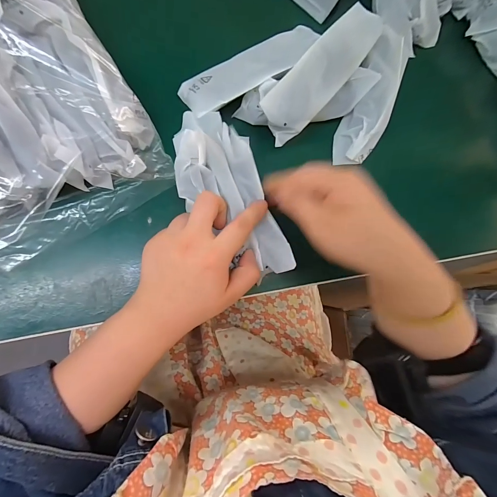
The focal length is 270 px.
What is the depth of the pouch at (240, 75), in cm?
26.8
